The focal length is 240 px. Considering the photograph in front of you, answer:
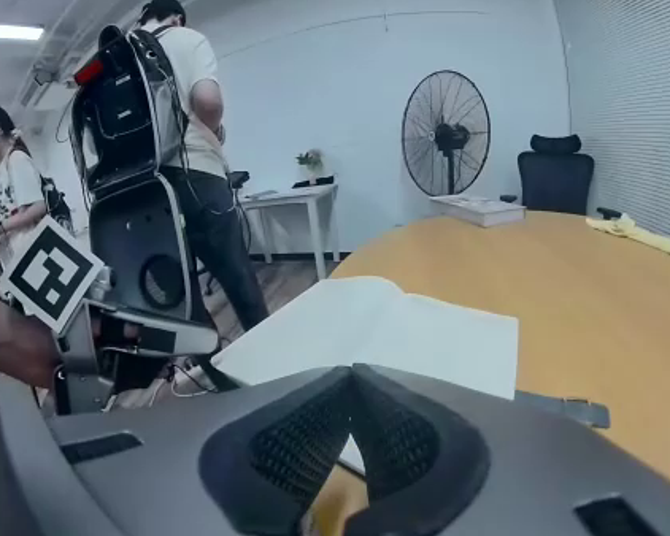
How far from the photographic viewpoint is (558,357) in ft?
0.58

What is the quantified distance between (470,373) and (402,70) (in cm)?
212.6

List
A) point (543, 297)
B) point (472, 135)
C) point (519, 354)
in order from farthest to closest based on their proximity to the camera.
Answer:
1. point (472, 135)
2. point (543, 297)
3. point (519, 354)

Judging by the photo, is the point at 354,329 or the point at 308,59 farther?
the point at 308,59

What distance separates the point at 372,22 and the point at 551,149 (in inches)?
66.44

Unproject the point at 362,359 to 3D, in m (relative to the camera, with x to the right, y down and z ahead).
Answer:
(0.026, 0.089, 0.227)

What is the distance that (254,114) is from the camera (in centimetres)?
189.5

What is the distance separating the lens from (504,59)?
3.871ft

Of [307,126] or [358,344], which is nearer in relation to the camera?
[358,344]

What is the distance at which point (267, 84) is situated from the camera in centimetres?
175.2

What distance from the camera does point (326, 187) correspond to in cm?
180.5

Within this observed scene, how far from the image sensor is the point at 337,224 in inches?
86.39

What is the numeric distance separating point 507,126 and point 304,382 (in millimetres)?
2187

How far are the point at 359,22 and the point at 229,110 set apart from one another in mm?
1415

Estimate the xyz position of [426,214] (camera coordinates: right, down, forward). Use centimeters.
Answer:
(78.4, -45.3, 193.3)

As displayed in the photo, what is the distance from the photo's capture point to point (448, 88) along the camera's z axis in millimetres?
1145

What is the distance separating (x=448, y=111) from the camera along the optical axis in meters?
1.22

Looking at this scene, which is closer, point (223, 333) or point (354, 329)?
point (354, 329)

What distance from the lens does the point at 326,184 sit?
1944 mm

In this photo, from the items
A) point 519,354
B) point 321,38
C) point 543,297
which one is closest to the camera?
point 519,354

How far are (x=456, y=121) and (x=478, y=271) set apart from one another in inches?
53.87

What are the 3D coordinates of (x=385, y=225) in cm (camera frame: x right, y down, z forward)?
(44.7, -37.6, 208.7)

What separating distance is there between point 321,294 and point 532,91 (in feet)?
7.33
